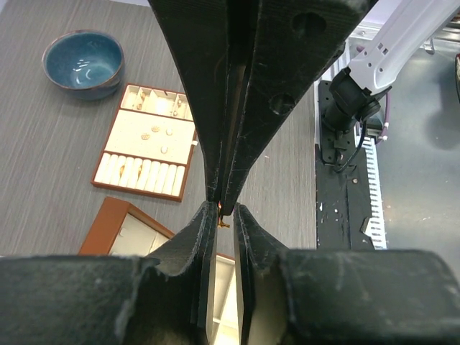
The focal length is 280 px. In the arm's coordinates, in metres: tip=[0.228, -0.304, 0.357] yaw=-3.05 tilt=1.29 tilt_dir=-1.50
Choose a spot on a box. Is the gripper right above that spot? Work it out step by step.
Box: at (144, 159)
Spot straight below the gripper: (224, 208)
Error right in the picture ≈ -0.124 m
Error up in the picture ≈ 0.178 m
Picture right, in the arm's axes = (cos(yaw), sin(yaw)) = (cos(-3.05), sin(-3.05)) = (-0.996, -0.091)
Picture up, in the arm's axes = (-sin(yaw), cos(yaw)) = (0.091, -0.996)
Move = error right · picture right + error up · picture up = -0.124 · (-0.996, -0.091) + 0.178 · (0.091, -0.996) = (0.140, -0.166) m
Target = tip + move = (0.228, -0.304) + (0.140, -0.166) = (0.368, -0.470) m
Distance to move = √(0.140² + (-0.166)²) = 0.217 m
Lined up (within 0.02 m)? 0.217 ≥ 0.02, so no
